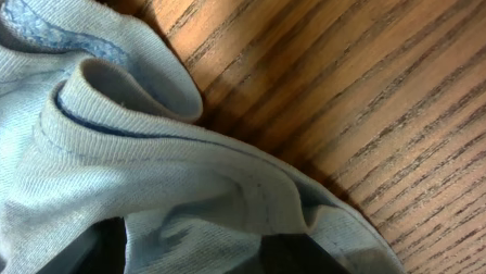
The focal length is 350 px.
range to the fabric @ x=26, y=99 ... 9.1 centimetres
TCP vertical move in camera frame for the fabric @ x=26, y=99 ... Up
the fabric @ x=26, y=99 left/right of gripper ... Left
